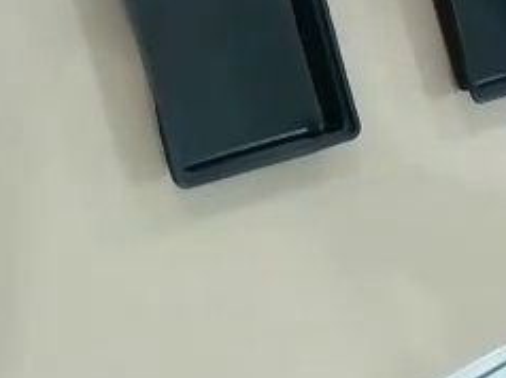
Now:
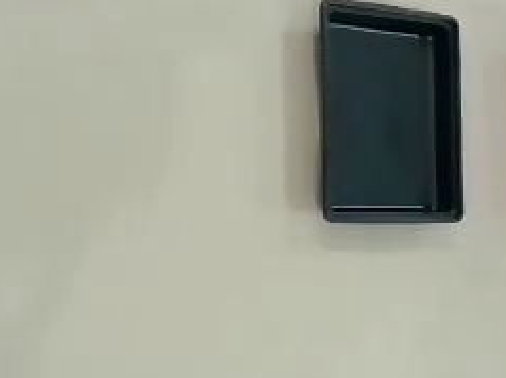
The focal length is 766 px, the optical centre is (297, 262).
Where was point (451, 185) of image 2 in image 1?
[337, 93]
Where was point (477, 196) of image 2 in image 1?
[373, 95]
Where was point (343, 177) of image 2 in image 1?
[186, 126]
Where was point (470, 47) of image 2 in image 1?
out of view
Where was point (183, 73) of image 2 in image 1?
out of view
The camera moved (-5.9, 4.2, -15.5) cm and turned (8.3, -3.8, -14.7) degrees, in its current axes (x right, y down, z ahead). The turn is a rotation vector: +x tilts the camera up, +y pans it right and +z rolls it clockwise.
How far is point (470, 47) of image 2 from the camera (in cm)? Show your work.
In image 1: out of view, so can't triangulate
Depth ≈ 71.2 cm
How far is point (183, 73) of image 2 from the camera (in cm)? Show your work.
In image 1: out of view, so can't triangulate
Depth ≈ 59.9 cm
